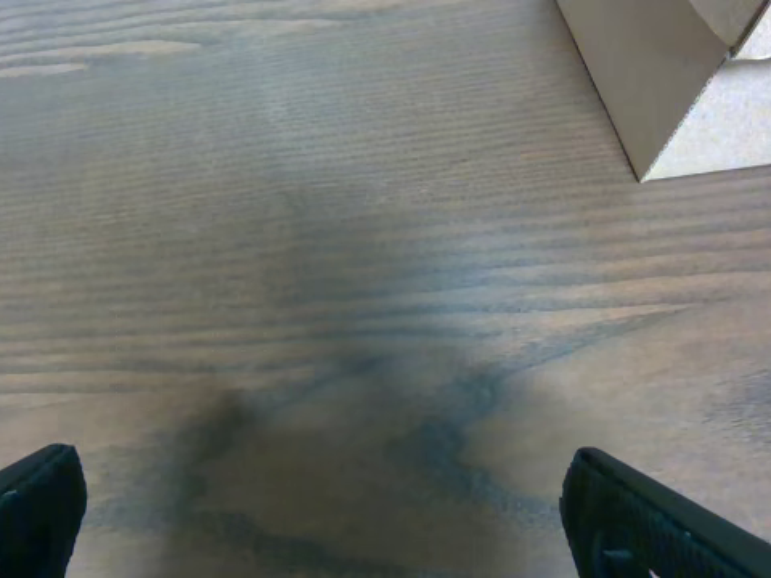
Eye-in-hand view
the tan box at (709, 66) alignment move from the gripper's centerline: 11.9 cm right; 6.4 cm up
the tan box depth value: 15.6 cm
